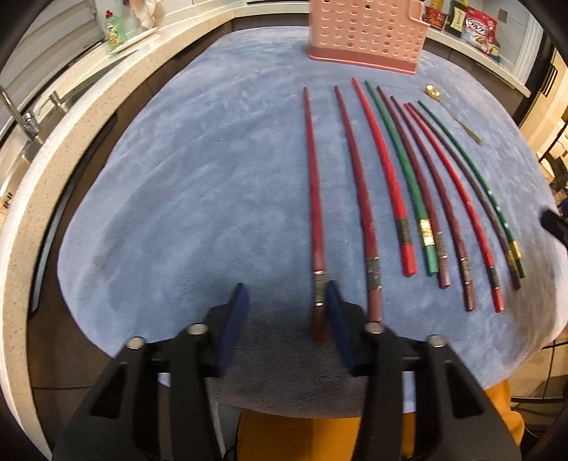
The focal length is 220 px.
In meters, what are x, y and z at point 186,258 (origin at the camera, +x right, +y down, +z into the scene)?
(-0.065, 0.019, 0.133)

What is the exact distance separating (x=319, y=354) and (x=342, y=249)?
66 mm

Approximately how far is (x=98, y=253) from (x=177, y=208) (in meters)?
0.09

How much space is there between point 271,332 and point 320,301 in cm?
3.3

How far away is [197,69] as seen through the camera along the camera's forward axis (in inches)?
10.21

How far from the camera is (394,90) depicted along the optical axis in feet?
0.70

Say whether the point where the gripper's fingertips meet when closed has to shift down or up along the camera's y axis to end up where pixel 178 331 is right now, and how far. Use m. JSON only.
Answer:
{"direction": "down", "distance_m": 0.029}

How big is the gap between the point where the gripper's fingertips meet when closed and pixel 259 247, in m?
0.03

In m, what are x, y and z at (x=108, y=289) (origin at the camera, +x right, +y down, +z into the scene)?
(-0.137, 0.046, 0.124)

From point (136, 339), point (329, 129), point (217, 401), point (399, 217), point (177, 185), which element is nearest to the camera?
point (136, 339)

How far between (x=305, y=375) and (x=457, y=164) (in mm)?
229

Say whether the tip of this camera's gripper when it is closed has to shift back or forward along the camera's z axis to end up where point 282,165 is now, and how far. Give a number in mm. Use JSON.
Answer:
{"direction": "forward", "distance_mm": 30}

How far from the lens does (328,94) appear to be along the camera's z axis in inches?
8.00

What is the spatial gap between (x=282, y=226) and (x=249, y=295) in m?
0.05

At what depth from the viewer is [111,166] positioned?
0.17 meters

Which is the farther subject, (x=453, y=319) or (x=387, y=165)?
(x=387, y=165)

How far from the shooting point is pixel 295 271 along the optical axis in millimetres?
128

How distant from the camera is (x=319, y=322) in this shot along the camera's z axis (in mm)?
115

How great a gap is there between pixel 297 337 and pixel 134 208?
15.7 centimetres

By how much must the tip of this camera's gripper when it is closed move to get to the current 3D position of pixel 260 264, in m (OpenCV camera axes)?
(-0.015, -0.014, 0.000)

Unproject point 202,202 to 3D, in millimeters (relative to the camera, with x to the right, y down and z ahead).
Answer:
(-60, -20, 150)

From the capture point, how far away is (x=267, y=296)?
123 mm

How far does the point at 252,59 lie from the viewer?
0.26 meters

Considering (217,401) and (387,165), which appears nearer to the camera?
(217,401)

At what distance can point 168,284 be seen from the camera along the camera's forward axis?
127 millimetres

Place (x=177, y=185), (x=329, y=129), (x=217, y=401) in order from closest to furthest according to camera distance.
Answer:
(x=217, y=401) < (x=177, y=185) < (x=329, y=129)

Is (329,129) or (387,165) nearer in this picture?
(387,165)
